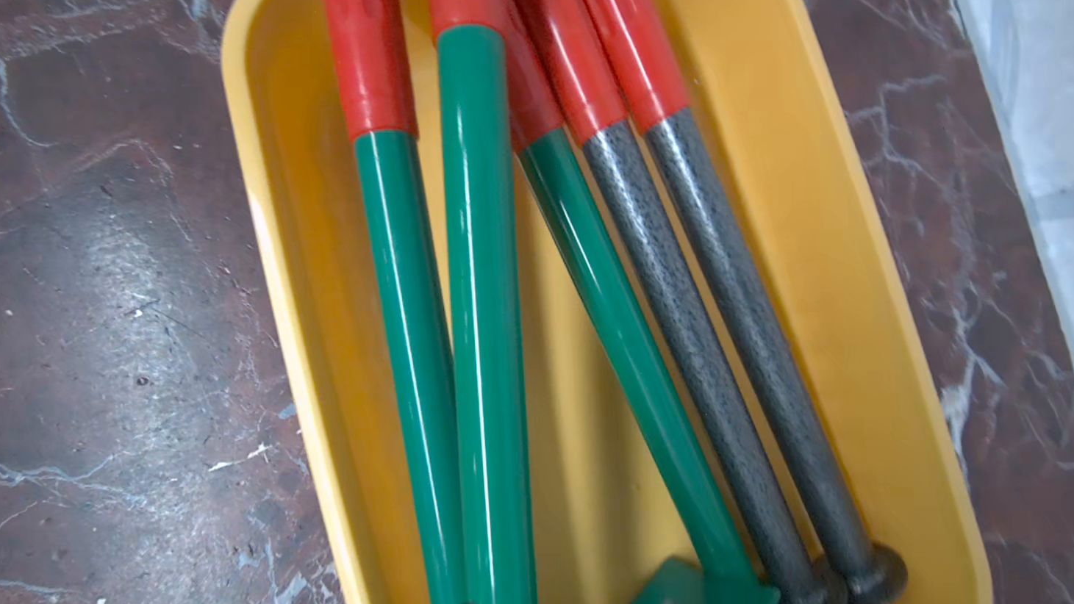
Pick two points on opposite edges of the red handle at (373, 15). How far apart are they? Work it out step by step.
True size ~ 2.4 cm
Opposite edges: (328, 22), (399, 12)
Apparent size = sqrt((399 - 328)**2 + (22 - 12)**2) = 72 px
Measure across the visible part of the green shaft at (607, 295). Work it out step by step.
True size ~ 20.0 cm
Opposite edges: (538, 139), (732, 576)
Apparent size = sqrt((732 - 538)**2 + (576 - 139)**2) = 478 px
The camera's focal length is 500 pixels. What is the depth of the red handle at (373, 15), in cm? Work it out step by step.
Depth = focal length * true size / apparent size = 500 * 2.4 / 72 = 16.7 cm
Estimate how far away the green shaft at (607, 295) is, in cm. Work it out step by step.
Depth = focal length * true size / apparent size = 500 * 20.0 / 478 = 20.9 cm
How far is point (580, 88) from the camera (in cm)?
19.4
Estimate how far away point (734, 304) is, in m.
0.223
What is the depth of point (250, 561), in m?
0.225
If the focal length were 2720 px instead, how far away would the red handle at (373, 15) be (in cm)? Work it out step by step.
Depth = focal length * true size / apparent size = 2720 * 2.4 / 72 = 90.7 cm
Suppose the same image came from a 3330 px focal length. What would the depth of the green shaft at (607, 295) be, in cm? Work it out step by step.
Depth = focal length * true size / apparent size = 3330 * 20.0 / 478 = 139.3 cm
